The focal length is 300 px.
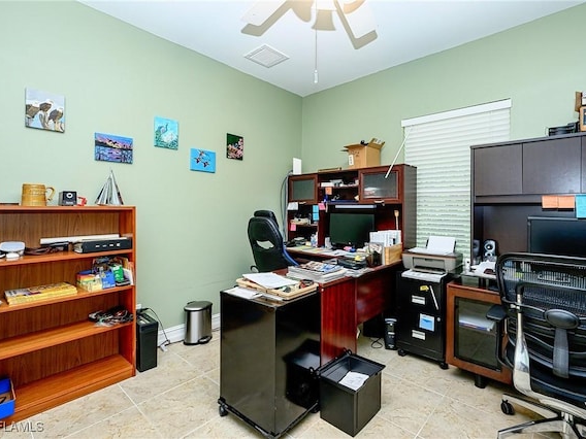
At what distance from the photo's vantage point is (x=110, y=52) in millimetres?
2590

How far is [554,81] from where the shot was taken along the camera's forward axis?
241 centimetres

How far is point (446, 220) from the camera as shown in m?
3.01

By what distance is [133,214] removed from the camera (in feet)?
7.95

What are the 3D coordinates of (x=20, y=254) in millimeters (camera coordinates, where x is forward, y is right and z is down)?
(2048, -1792, 227)

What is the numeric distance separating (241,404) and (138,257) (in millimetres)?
1654

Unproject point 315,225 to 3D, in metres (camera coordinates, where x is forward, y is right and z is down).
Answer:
(3.75, 0.28, 0.07)

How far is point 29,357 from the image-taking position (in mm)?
2213

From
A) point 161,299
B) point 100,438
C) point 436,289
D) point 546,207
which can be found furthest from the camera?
point 161,299

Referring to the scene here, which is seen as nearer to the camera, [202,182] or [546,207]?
[546,207]

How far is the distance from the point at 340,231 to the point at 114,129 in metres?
2.41

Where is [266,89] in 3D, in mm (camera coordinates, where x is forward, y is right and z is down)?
(3836, -329, -1650)

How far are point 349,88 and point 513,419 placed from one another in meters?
3.55

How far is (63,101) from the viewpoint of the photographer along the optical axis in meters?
2.35

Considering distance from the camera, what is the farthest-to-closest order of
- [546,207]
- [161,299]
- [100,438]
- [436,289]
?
1. [161,299]
2. [436,289]
3. [546,207]
4. [100,438]

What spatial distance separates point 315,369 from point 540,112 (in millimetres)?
2726

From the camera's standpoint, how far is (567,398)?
4.49ft

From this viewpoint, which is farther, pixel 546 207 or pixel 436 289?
pixel 436 289

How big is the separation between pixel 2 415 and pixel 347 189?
333cm

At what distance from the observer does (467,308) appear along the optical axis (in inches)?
90.6

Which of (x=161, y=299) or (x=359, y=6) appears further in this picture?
(x=161, y=299)

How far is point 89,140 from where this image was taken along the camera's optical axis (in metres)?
2.49

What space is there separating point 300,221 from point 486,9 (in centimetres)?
273
